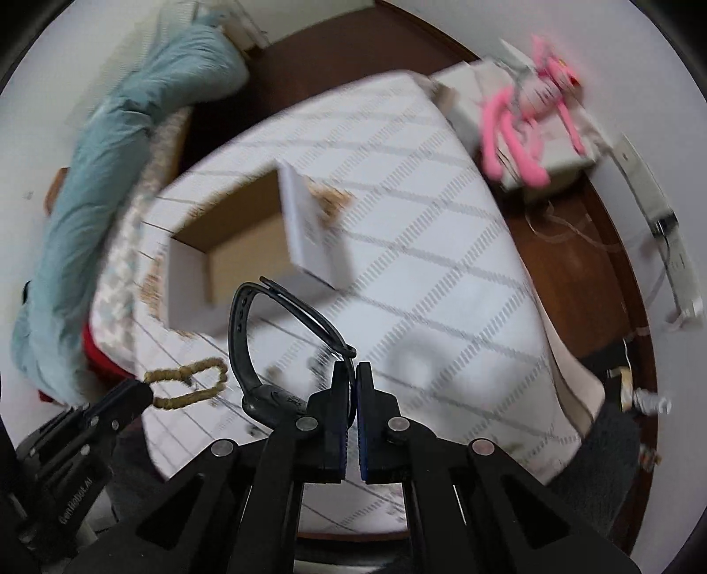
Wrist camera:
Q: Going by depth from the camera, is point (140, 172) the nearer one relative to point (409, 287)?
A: Nope
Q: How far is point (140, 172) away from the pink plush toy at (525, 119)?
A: 981 millimeters
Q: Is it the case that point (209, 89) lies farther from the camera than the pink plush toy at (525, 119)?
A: Yep
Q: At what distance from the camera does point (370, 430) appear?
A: 78 millimeters
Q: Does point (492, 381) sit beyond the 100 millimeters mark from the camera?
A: Yep
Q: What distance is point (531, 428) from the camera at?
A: 181 millimeters
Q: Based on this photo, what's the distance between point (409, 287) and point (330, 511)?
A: 243 millimeters
